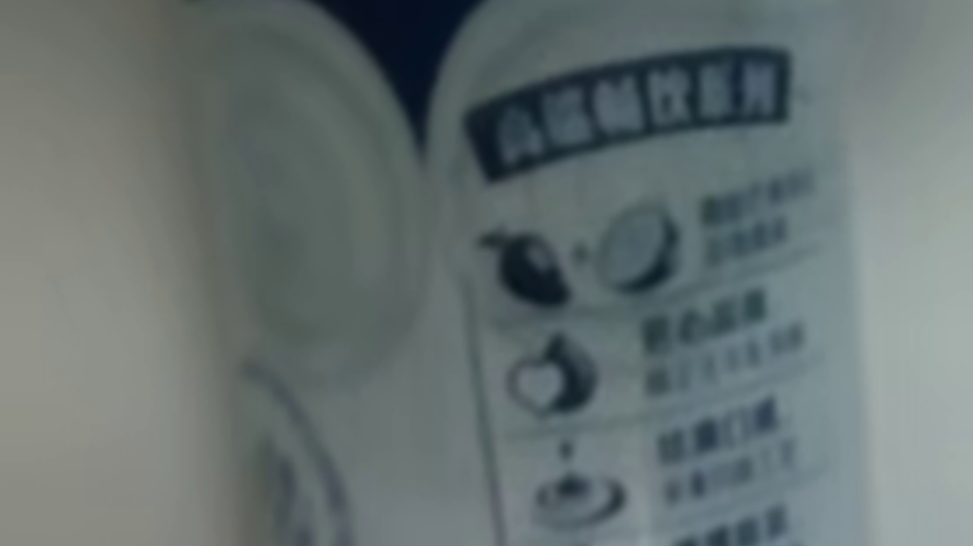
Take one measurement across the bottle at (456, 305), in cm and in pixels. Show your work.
True size ≈ 4.3 cm
Opposite edges: (231, 327), (847, 269)
Apparent size = √((847 - 231)² + (327 - 269)²) = 619 px
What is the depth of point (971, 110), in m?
0.183
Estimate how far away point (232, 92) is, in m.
0.142
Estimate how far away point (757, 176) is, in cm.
14.2
